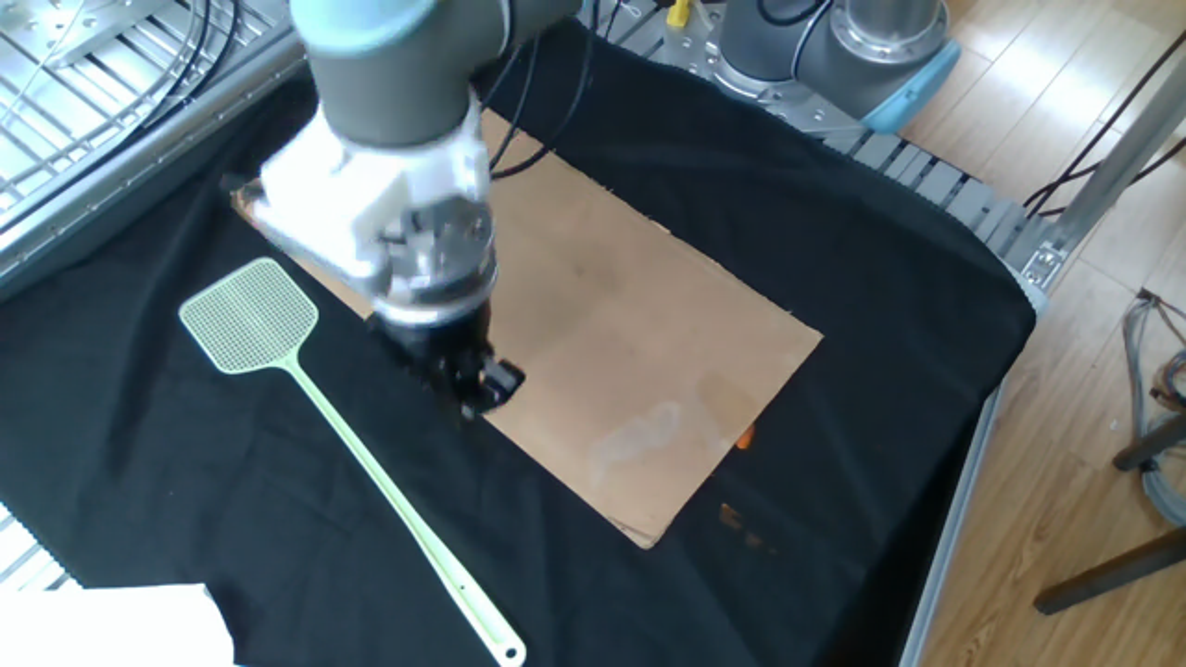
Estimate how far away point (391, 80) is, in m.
0.394
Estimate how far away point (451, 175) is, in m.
0.454
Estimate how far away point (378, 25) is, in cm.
37.1
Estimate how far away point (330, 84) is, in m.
0.402
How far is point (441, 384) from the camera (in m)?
0.669
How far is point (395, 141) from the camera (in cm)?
42.2
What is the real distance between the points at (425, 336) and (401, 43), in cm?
21.4
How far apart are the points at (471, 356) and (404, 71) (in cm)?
23.2
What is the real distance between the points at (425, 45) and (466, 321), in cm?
20.2
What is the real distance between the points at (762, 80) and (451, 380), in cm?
58.2
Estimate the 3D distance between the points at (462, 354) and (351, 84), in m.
0.232
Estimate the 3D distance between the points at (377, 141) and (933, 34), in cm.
61.6
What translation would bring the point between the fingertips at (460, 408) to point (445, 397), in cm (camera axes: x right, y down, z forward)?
-1.2, -0.9, -0.2
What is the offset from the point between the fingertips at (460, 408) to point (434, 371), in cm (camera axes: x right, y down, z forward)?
-1.4, -3.1, -3.4
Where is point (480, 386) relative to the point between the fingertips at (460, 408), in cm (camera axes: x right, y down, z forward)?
2.3, -2.1, -4.8
